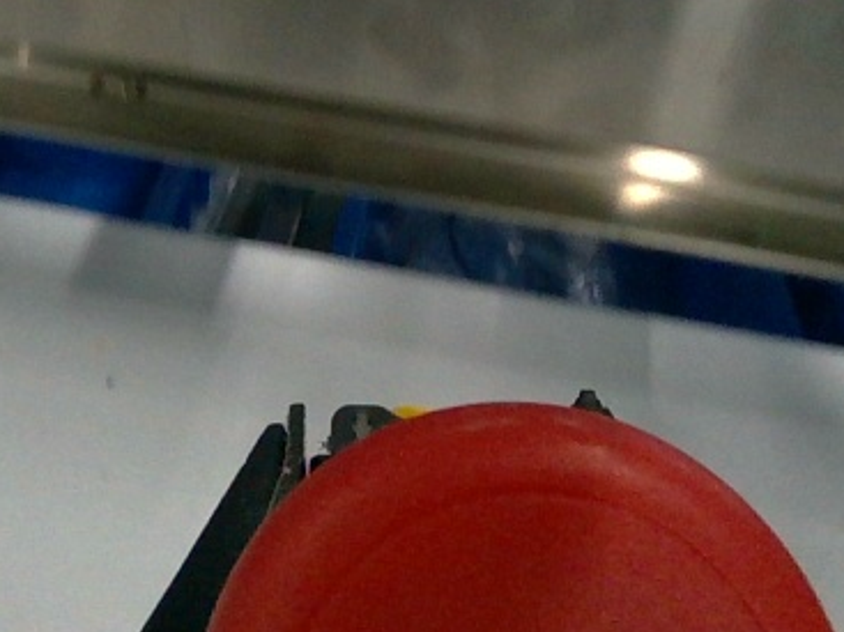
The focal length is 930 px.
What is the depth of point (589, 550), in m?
0.060
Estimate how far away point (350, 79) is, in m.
0.243
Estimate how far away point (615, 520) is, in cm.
6.1
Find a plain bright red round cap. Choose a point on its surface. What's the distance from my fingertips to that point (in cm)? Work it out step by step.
Where the fingertips would meet: pixel (428, 463), depth ≈ 10.0 cm
Plain bright red round cap: pixel (509, 589), depth ≈ 6.0 cm
Ahead = object depth - fingertip depth = 6.0 - 10.0 = -4.0 cm
Right of the fingertips ≈ 0.2 cm
Down from the fingertips ≈ -0.1 cm
Distance = √(ahead² + right² + down²) = √((-4.0)² + 0.2² + (-0.1)²) = 4.0 cm
